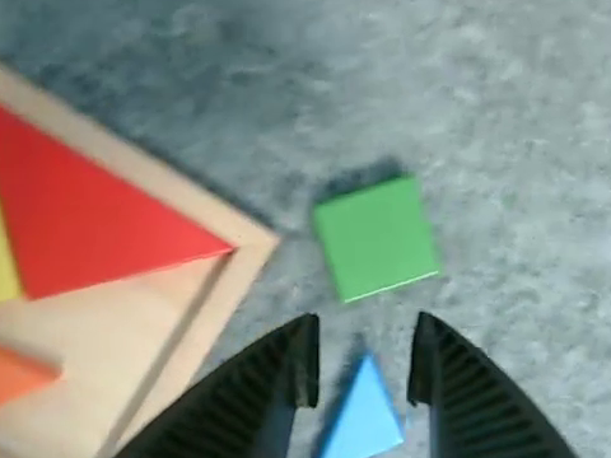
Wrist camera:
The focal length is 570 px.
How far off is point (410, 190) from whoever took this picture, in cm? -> It's roughly 19.0 centimetres from the lens.
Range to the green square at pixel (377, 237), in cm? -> Estimated at 19.0 centimetres.
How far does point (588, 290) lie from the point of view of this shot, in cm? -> Roughly 20.1 centimetres from the viewpoint.
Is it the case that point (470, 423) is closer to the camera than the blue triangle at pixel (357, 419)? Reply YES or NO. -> YES
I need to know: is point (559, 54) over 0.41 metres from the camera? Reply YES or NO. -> NO
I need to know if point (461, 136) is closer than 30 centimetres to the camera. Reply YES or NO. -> YES
